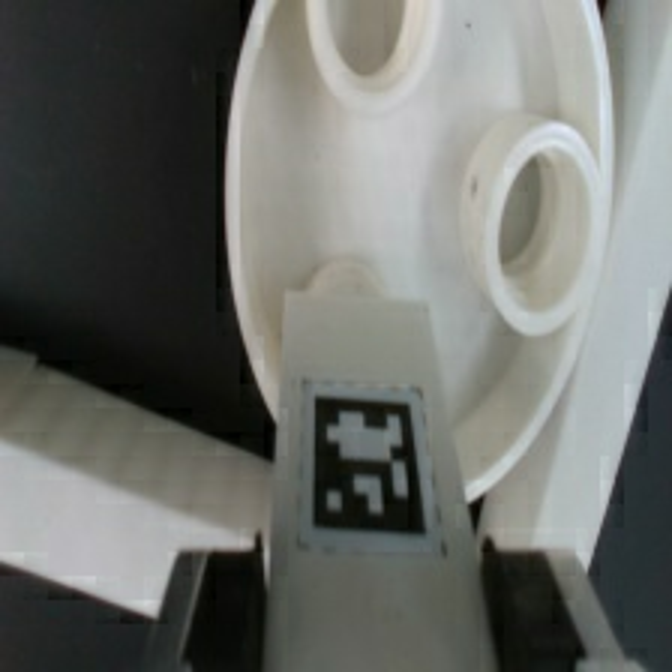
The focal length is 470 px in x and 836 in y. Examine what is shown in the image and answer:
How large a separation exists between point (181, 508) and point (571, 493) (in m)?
0.112

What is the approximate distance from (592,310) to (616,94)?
3.6 cm

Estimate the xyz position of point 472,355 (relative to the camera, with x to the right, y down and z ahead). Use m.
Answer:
(0.043, 0.005, 0.154)

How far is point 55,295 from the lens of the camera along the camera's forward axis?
0.486ft

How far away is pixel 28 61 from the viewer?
0.136 m

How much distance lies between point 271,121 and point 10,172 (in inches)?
3.11

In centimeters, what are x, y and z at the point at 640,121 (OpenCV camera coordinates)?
(7.9, -3.1, 12.5)

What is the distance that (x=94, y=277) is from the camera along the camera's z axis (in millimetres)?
148

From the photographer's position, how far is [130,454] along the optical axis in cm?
13.7

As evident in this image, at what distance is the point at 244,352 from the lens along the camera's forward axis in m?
0.156

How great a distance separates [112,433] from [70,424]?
0.43 inches

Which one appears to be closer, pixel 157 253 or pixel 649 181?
pixel 649 181

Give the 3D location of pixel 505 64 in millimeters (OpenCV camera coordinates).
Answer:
(48, -44, 138)

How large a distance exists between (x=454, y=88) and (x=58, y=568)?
0.445 feet

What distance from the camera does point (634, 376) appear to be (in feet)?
0.442

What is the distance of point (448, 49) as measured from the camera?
0.139 m

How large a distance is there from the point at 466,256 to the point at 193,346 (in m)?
0.089

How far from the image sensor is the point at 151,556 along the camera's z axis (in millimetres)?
132

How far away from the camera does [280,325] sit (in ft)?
0.481
